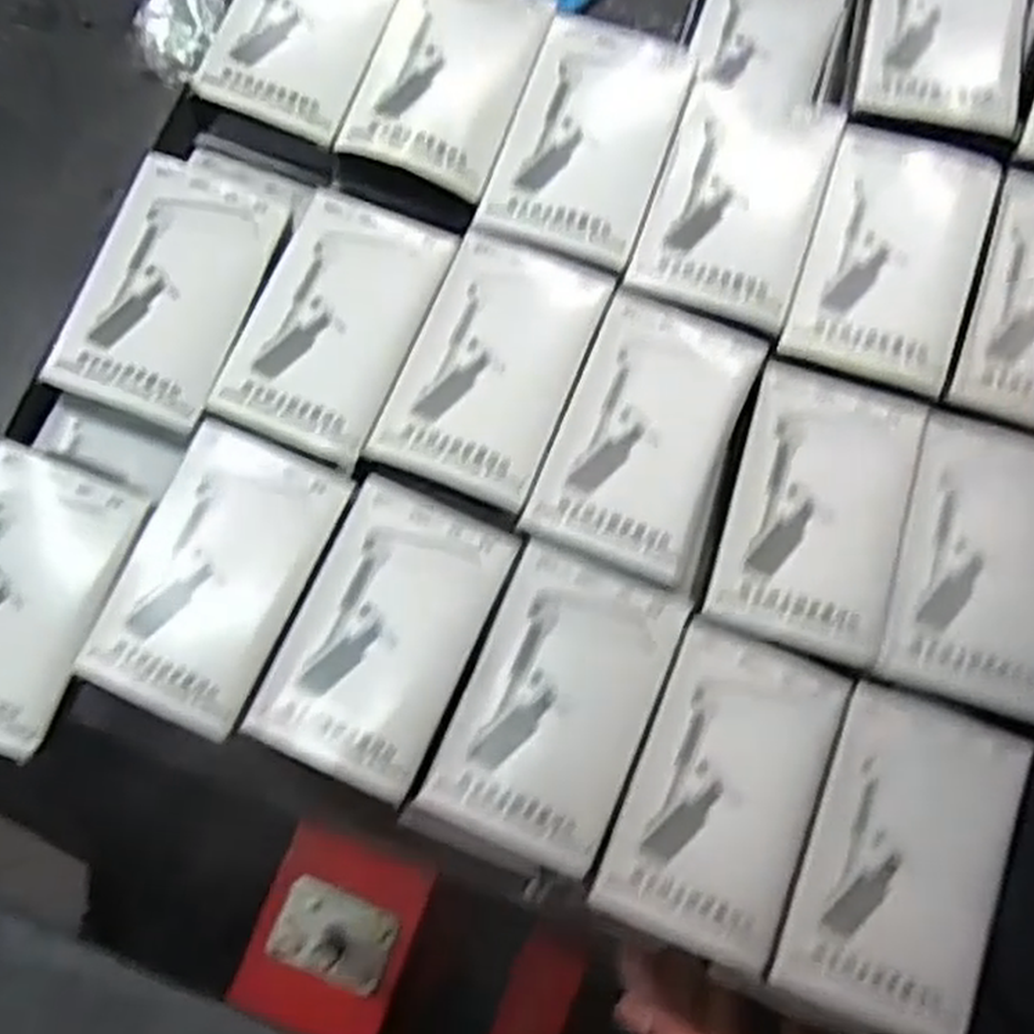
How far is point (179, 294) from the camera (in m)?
0.415
